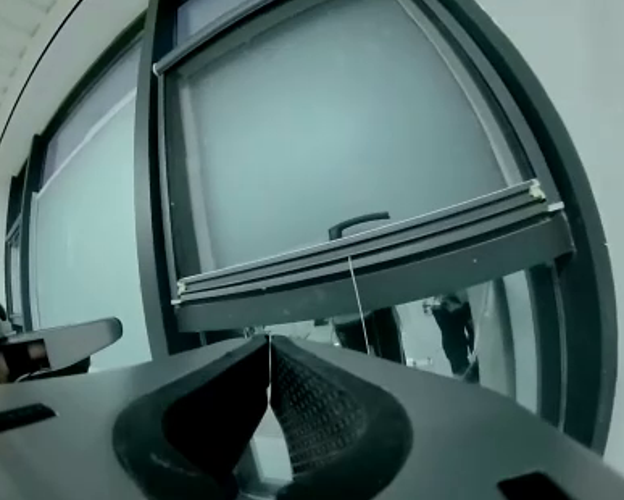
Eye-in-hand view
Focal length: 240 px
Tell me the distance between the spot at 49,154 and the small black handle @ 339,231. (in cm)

224.8

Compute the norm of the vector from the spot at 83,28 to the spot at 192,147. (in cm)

123.4

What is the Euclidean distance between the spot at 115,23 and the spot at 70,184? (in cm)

95.8

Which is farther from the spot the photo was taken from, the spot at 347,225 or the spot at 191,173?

spot at 191,173

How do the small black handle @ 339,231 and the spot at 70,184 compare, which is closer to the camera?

small black handle @ 339,231

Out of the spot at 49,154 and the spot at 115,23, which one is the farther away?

spot at 49,154

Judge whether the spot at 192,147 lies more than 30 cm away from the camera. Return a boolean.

True

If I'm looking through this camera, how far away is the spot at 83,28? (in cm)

63.2

